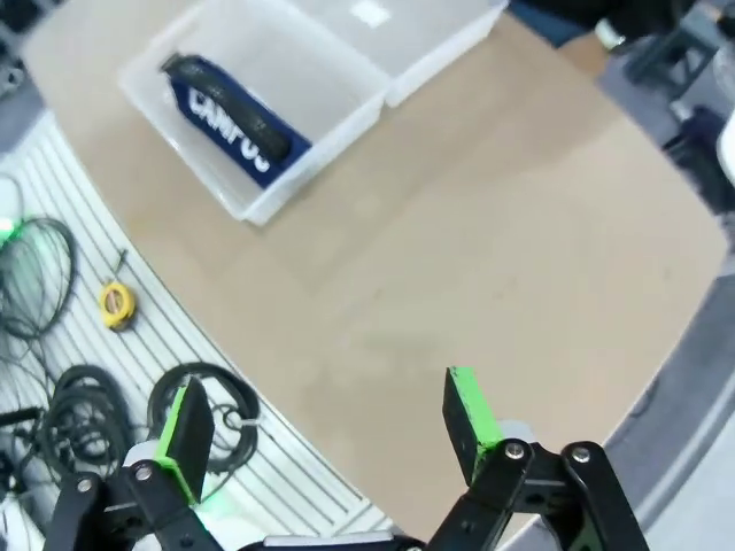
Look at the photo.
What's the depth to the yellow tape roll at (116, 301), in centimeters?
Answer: 55
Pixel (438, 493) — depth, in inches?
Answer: 17
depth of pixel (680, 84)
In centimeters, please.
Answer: 115
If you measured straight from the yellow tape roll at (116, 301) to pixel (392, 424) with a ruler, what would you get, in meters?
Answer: 0.43
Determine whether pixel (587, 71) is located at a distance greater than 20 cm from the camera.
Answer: yes
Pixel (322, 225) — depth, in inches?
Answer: 20
